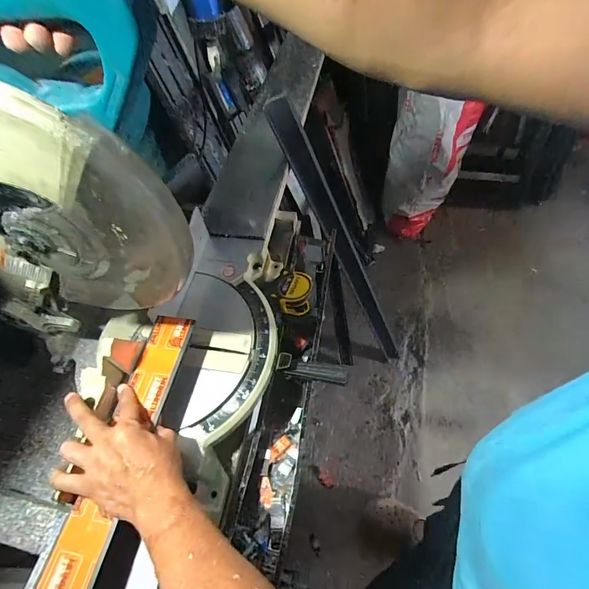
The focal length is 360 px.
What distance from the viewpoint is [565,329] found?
1.54 metres

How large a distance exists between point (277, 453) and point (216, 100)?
1.11 meters

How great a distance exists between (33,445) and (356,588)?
3.180 feet

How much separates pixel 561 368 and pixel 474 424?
0.46m

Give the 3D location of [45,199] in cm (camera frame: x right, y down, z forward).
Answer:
(-20.6, -7.8, 29.6)

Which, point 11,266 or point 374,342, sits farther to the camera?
point 374,342

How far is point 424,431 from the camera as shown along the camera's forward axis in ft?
4.29

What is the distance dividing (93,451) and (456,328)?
58.62 inches

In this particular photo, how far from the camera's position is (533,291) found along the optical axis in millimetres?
1656

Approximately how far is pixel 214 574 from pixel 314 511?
106.5cm

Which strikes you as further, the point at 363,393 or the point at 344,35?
the point at 363,393

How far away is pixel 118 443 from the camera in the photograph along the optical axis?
0.38 m

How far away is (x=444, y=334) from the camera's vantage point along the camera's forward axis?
4.985ft

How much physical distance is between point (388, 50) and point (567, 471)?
1.025 feet

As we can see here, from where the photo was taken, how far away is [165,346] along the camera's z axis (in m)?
0.50

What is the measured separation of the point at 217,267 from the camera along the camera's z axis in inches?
25.43

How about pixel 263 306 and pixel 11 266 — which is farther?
pixel 263 306

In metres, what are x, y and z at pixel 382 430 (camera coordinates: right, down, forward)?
(0.319, 0.495, 1.304)

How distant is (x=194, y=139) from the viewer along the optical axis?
1.12 metres

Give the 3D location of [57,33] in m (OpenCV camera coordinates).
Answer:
(-0.171, -0.187, 0.258)

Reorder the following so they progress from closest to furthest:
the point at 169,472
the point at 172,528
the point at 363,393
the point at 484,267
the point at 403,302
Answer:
1. the point at 172,528
2. the point at 169,472
3. the point at 363,393
4. the point at 403,302
5. the point at 484,267

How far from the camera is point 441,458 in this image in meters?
1.25

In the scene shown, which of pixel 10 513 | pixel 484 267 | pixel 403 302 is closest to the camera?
pixel 10 513
